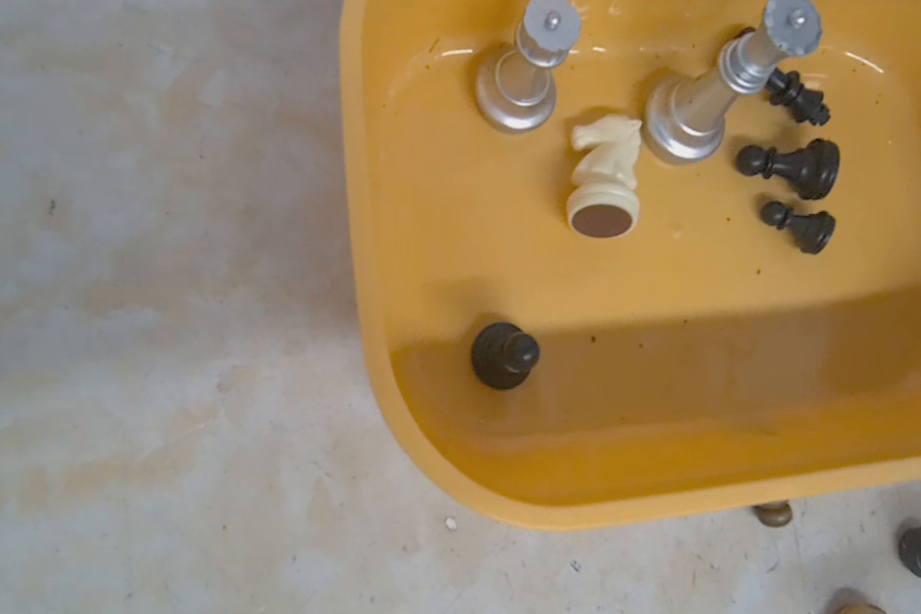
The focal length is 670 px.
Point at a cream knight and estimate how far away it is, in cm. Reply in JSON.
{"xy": [602, 172], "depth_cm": 23.0}
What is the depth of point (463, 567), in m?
0.220
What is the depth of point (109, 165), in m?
0.217
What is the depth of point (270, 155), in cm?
22.7
